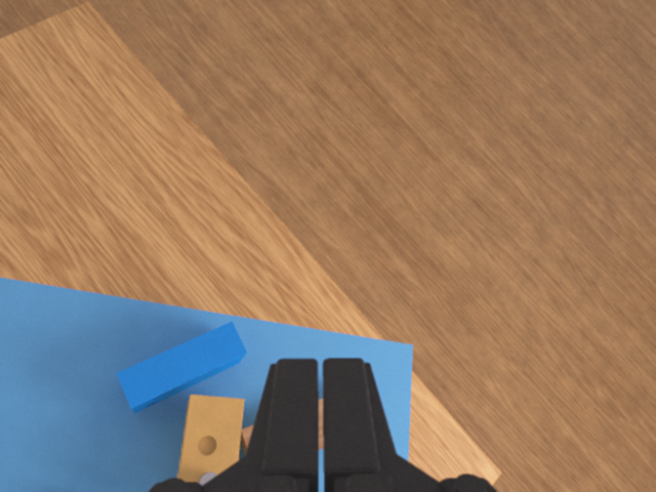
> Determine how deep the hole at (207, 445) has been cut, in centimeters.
0.4 cm
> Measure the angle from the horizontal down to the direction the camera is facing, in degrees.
64 degrees
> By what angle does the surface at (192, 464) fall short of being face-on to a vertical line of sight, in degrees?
0 degrees
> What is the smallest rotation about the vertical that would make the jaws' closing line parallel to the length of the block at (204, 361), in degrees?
28 degrees
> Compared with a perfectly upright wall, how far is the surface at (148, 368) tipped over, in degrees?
90 degrees
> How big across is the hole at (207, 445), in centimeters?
1.5 cm
